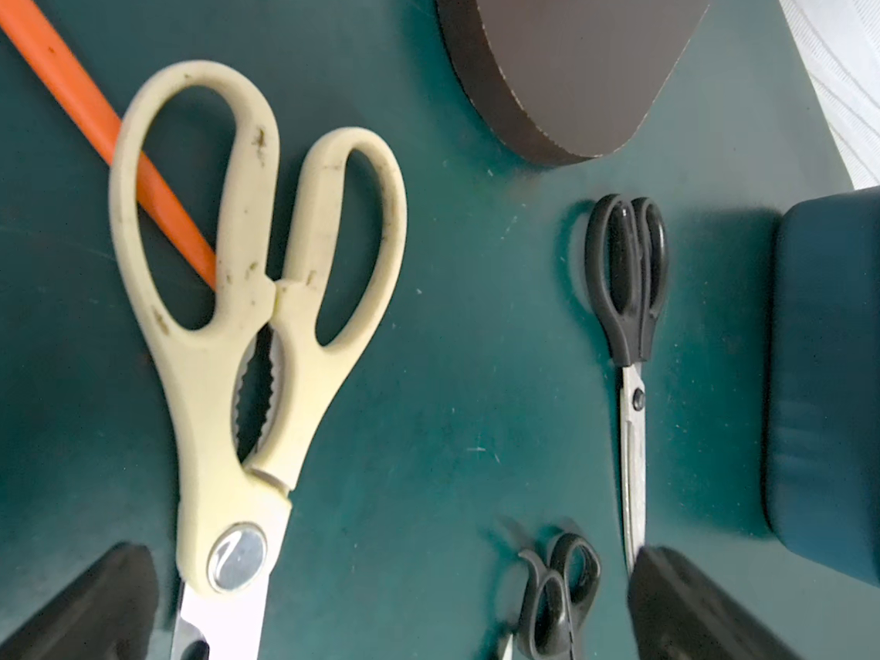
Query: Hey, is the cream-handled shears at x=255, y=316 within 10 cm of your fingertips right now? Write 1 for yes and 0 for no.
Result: 1
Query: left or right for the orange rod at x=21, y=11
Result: left
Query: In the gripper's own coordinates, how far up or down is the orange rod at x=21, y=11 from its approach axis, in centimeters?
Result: up by 8.7 cm
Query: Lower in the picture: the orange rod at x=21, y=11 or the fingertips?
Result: the fingertips
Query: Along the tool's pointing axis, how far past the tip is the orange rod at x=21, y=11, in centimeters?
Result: about 5.8 cm
